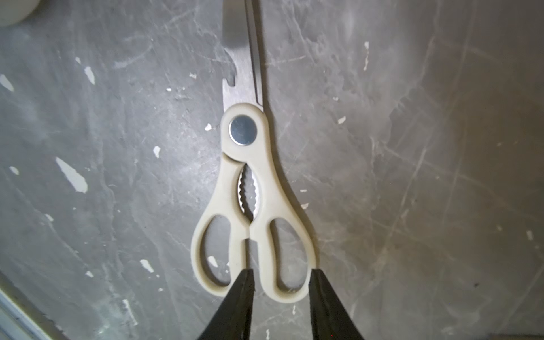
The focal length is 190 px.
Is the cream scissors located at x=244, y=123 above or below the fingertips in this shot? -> above
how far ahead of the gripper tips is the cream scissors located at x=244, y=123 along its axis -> 48 mm
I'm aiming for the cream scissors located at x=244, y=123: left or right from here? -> left
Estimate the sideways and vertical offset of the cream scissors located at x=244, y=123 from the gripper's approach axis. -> 20 mm to the left, then 61 mm up
